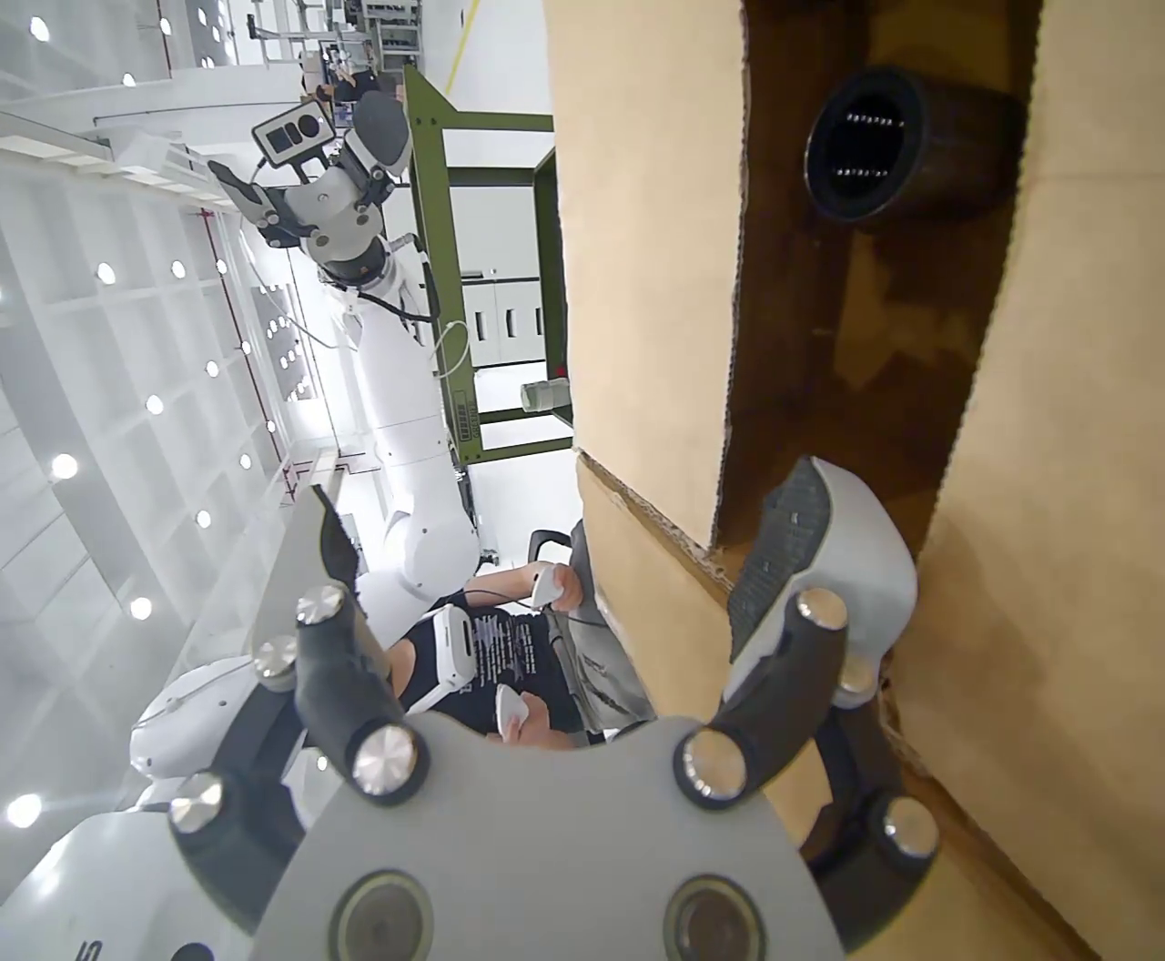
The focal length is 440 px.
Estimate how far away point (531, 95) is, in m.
2.099
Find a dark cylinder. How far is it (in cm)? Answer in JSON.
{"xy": [865, 146], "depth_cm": 15.6}
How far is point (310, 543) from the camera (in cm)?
9.9
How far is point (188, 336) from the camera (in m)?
4.708
